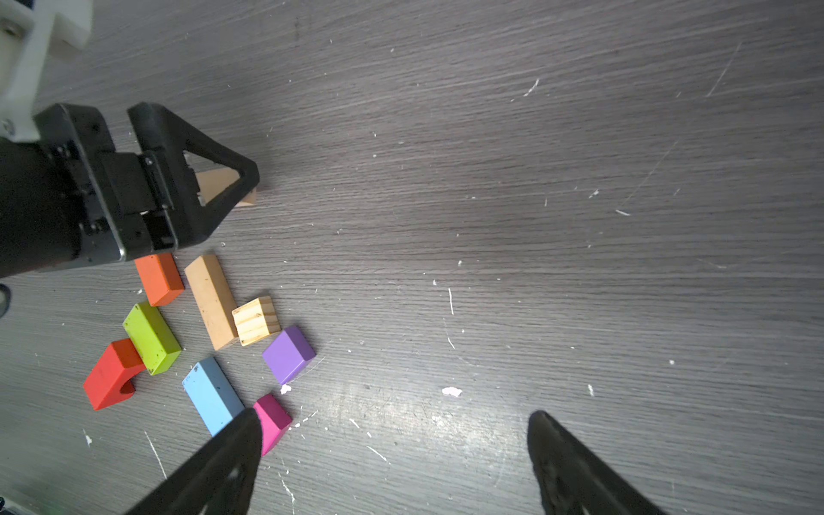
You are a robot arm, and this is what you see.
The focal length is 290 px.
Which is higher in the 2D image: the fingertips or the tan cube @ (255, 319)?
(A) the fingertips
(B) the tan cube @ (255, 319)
(B)
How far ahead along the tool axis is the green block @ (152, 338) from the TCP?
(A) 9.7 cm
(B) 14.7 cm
(B)
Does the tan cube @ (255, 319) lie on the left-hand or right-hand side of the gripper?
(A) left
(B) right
(A)
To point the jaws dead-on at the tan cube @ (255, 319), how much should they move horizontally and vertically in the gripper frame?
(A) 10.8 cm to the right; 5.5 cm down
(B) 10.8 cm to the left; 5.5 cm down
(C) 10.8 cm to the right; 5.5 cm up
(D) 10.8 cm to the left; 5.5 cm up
(B)
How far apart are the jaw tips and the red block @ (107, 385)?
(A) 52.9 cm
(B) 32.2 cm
(B)
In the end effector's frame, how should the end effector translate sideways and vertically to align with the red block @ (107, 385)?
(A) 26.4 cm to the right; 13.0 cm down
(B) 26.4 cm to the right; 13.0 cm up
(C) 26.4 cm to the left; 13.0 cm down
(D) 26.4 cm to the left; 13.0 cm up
(C)
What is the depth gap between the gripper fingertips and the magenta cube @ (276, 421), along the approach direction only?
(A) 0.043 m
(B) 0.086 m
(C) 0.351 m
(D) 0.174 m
(B)
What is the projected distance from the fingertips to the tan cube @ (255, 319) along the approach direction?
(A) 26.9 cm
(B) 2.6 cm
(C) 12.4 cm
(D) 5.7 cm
(C)
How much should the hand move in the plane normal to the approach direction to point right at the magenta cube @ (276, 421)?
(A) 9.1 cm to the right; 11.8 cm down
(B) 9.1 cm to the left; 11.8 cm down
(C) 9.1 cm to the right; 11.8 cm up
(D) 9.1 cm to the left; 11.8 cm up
(B)
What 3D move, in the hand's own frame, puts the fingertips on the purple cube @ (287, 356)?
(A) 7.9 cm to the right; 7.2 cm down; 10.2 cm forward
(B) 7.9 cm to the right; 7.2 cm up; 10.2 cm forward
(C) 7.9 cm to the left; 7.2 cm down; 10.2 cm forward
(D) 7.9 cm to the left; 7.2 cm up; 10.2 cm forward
(C)
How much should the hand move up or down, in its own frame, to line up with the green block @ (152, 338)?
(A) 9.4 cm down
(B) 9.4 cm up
(A)
